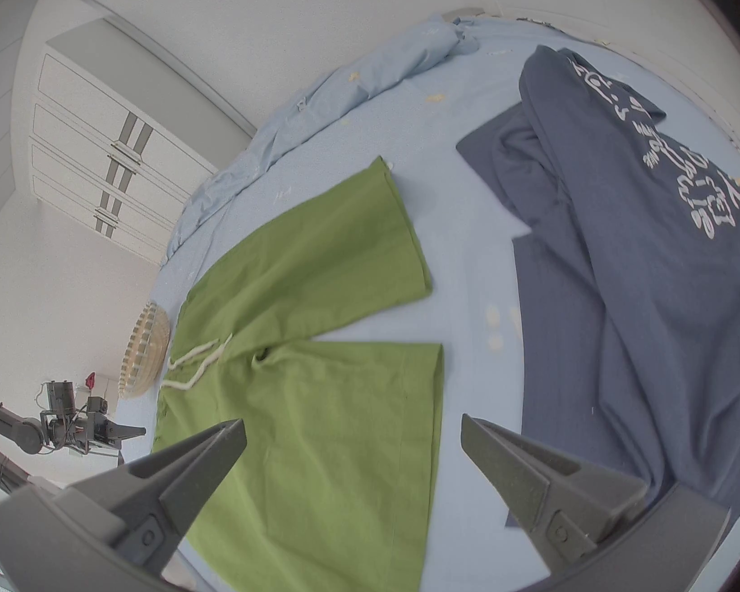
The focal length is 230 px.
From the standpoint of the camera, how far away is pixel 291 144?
533 millimetres

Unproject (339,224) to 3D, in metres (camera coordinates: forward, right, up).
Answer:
(0.218, -0.028, 0.069)

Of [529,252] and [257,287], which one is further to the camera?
[257,287]

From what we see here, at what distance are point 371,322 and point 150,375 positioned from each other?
0.538 meters

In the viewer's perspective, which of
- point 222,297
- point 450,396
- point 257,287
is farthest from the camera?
point 222,297

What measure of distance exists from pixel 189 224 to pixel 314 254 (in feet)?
3.097

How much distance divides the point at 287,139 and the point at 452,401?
0.684m

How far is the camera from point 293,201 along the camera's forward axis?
384 mm

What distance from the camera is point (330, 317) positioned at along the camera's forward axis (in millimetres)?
214

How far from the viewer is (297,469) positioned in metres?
0.158

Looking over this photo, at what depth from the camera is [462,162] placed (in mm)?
227

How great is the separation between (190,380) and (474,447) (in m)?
0.357

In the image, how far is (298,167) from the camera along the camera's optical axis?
0.454 metres

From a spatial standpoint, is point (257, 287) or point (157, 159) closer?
point (257, 287)

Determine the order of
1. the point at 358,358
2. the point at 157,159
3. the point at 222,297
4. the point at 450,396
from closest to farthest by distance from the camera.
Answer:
the point at 450,396
the point at 358,358
the point at 222,297
the point at 157,159

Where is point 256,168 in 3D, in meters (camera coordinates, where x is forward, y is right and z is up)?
(0.586, -0.325, 0.377)

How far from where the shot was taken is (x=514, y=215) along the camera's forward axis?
0.573ft

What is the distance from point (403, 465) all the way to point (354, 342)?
0.318ft

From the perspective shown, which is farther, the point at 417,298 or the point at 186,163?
the point at 186,163

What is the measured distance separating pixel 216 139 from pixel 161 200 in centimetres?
60.2

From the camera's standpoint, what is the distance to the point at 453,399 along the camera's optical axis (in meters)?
0.141

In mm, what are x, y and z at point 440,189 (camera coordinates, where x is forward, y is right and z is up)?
(226, 74, 109)

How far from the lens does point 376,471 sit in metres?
0.134
